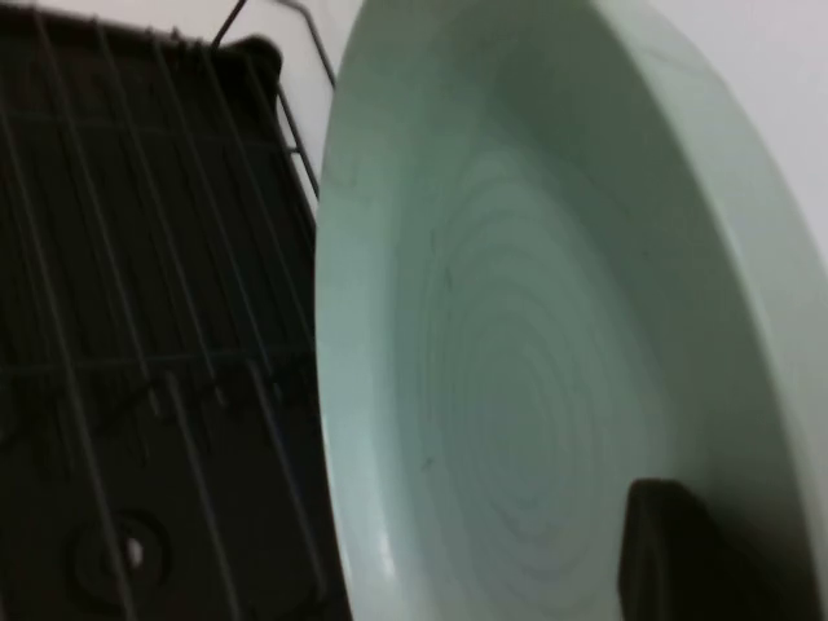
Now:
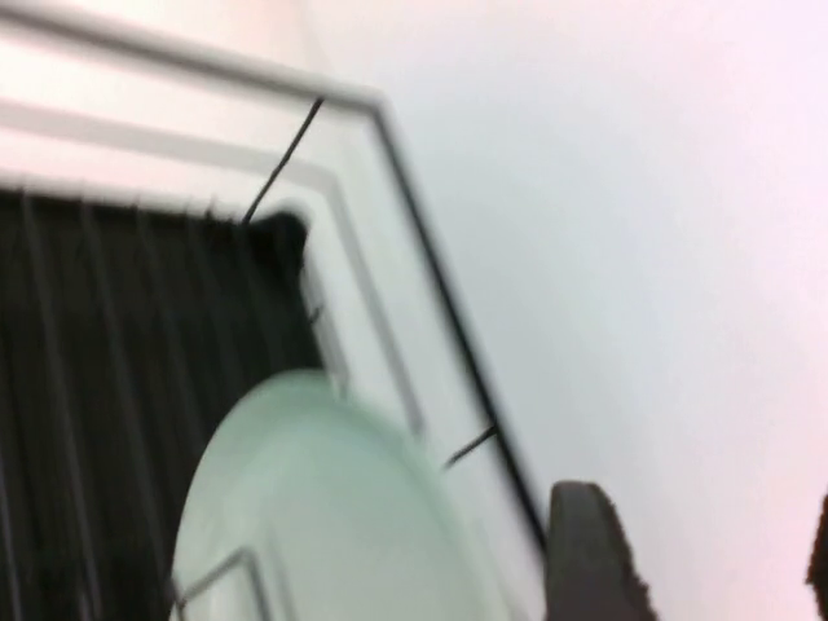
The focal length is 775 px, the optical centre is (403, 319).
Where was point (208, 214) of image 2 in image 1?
[175, 32]
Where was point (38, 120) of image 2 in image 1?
out of view
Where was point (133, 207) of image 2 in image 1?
[92, 21]
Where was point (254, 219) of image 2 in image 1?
[224, 42]
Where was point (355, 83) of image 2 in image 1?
out of view
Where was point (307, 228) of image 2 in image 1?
[280, 54]
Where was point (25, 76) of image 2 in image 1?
out of view
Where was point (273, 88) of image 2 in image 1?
out of view
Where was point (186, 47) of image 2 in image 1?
out of view
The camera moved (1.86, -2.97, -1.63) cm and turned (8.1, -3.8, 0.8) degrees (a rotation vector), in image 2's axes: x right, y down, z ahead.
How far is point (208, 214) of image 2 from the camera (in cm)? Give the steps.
In image 1: (175, 32)
Lens distortion: small
With the camera's turn undone = (175, 32) rotated by (-8.1, 3.8, -0.8) degrees = (235, 157)
Shift in y = 157 - 214 = -57 px
Pixels from centre = 157 - 319 = -162 px
Depth = (focal length * move down - pixels from centre * move ahead) / shift = (775 * (-2.97) - (-162) * (-1.63)) / (-57) = (-2301.75 - 264.06) / (-57) = -2565.81 / (-57) = 45.0 cm
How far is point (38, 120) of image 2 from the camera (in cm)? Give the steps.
In image 1: out of view, so can't triangulate
Depth ~ 41.2 cm
